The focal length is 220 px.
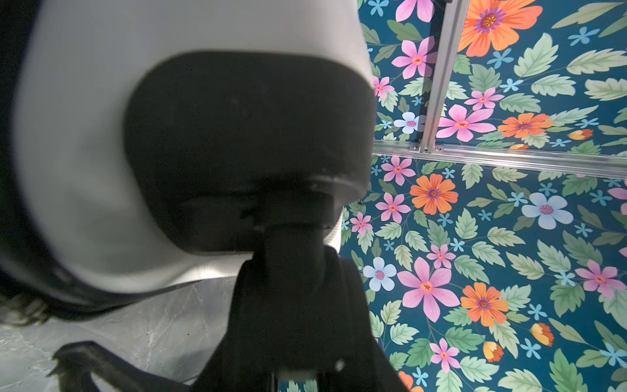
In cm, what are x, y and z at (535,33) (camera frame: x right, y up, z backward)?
(36.6, 24.2, -34.2)

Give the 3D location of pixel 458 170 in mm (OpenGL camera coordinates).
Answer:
(435, 74, -607)

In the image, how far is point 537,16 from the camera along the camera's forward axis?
0.32m

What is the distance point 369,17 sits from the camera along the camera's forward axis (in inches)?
15.85

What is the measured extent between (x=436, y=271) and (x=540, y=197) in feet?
0.95

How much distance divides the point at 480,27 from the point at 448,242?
0.44 meters

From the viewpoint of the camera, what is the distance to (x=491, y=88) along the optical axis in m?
0.44

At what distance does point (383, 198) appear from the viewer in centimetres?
67.0

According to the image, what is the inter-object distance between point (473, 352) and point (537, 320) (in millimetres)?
142

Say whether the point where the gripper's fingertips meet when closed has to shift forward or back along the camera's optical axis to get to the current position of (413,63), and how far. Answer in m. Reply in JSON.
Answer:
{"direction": "forward", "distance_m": 0.358}

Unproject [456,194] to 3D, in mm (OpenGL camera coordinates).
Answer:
(421, 10, -593)

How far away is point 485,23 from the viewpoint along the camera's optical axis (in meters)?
0.35

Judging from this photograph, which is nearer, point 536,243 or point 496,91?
point 496,91

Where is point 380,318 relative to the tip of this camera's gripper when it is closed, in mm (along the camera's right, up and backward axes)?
(209, -250, -488)

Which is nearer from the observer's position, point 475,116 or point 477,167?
point 475,116

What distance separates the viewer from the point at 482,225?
1.807ft

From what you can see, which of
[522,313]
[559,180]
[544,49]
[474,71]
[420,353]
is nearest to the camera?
[420,353]

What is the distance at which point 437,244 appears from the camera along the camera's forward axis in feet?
1.90

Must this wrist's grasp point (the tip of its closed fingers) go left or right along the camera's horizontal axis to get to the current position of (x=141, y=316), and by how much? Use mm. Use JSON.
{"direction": "left", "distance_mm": 277}

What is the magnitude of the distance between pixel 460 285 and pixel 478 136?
0.36 m

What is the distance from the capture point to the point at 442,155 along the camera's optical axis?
618mm

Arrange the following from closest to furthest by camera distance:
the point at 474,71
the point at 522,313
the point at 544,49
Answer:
1. the point at 544,49
2. the point at 474,71
3. the point at 522,313

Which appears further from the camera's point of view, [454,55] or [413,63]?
[413,63]

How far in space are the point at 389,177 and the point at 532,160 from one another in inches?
12.97

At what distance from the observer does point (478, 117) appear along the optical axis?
51.0 cm

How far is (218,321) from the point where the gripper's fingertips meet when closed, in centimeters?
54.3

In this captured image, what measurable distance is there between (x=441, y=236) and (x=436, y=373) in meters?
0.62
